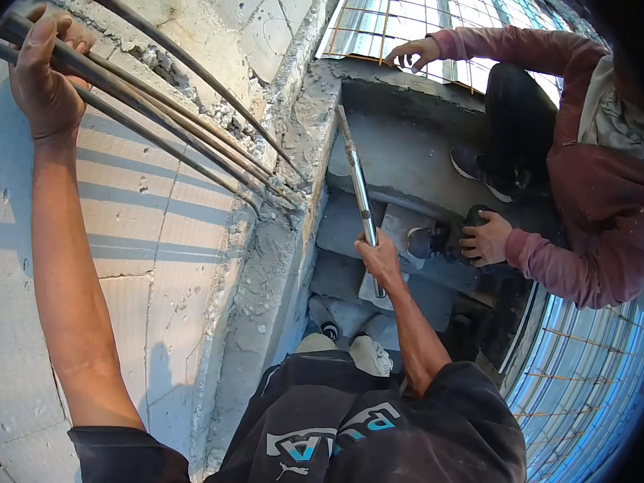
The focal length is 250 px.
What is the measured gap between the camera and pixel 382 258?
477 mm

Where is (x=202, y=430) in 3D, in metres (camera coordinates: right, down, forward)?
(-0.398, 0.660, 0.596)

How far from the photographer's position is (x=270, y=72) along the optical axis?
0.510 metres

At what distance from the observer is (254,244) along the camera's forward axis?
0.664 metres

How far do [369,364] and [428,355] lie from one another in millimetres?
318

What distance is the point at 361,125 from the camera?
786 millimetres

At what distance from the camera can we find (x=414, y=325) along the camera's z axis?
41.1 centimetres

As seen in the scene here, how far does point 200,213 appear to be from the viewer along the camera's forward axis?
0.434m

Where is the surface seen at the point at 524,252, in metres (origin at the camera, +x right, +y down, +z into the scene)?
(0.379, 0.014, 0.342)

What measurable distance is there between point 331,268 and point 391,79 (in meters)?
0.826

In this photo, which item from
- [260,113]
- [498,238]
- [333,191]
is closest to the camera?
[498,238]

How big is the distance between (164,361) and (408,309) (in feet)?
1.670

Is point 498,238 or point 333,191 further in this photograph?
point 333,191

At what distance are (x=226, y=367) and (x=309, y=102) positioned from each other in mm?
860

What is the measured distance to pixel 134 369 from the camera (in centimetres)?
30.6

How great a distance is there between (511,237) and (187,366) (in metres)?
0.779

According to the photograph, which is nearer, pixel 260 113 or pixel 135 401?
pixel 135 401

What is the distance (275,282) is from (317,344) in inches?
15.49

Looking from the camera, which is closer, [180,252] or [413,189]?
[180,252]

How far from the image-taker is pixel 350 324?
1275mm

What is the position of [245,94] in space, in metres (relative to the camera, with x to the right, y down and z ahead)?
(-0.155, -0.321, 0.447)

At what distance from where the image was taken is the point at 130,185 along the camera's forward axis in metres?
0.255

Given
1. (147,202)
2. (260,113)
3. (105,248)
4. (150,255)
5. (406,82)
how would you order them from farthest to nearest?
1. (406,82)
2. (260,113)
3. (150,255)
4. (147,202)
5. (105,248)
